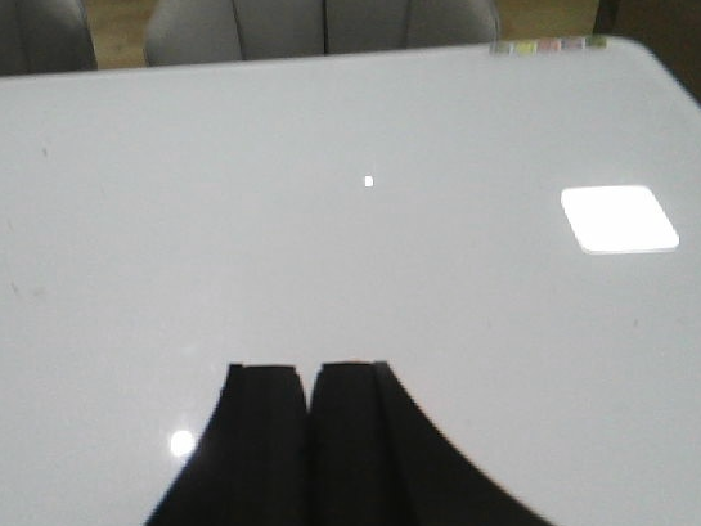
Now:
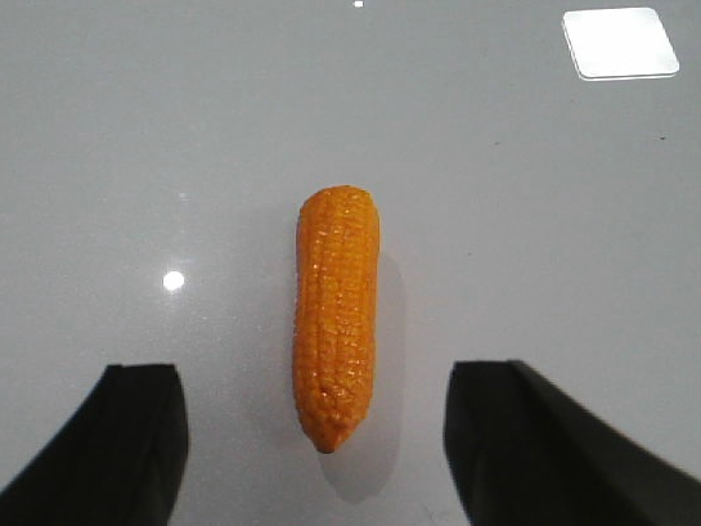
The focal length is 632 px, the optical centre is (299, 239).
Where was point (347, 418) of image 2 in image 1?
out of view
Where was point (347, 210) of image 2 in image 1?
hidden
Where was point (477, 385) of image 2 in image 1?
on the gripper
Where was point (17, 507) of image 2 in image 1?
on the gripper
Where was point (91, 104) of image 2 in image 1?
[136, 287]
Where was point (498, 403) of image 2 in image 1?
on the gripper
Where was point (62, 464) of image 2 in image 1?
on the gripper
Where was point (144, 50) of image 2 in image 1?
[184, 241]
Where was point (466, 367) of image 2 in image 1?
on the gripper
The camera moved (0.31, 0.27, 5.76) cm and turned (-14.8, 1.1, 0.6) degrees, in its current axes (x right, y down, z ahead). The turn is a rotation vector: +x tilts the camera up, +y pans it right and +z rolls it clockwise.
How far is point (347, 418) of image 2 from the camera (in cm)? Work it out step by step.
Match in image 1: out of view, so can't triangulate
Depth by eye ≈ 28.1 cm
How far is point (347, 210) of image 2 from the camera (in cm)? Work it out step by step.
Match in image 1: hidden, so can't triangulate
Depth by eye ≈ 32.4 cm
